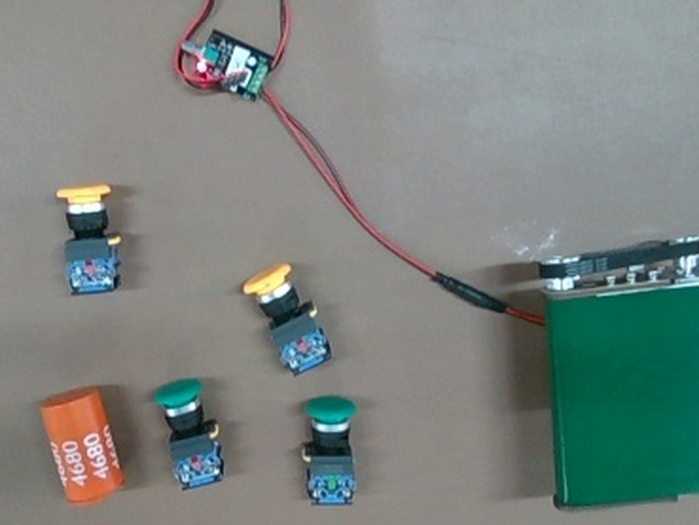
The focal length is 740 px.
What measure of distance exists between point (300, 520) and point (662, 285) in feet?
1.048

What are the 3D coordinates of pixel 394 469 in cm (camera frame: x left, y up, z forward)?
(-3.5, -16.5, 58.7)

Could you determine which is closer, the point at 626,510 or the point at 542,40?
the point at 542,40

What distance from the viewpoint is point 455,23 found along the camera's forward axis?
555 millimetres

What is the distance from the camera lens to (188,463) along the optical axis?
539mm

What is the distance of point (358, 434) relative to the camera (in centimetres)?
58.0

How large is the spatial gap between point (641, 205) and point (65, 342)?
0.452 meters

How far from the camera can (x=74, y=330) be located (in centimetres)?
54.8

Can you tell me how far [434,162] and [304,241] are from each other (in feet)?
0.373

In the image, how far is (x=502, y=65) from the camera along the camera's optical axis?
56.2 centimetres

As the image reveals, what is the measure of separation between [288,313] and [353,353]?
0.065m

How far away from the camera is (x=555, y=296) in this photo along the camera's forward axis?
20.31 inches

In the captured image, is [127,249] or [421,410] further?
[421,410]

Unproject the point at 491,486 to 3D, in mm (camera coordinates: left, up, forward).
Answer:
(-112, -179, 597)

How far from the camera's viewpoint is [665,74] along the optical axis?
57.6cm

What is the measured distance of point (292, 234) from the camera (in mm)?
558

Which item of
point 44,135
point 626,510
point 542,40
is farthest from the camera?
point 626,510

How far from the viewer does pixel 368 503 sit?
58.7 cm

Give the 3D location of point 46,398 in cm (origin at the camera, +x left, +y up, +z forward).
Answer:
(23.9, -10.8, 55.0)

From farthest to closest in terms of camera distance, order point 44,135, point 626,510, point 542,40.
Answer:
point 626,510, point 542,40, point 44,135

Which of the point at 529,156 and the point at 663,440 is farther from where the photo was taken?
the point at 529,156

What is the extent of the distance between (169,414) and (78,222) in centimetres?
15.6

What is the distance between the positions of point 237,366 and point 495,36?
0.311 meters
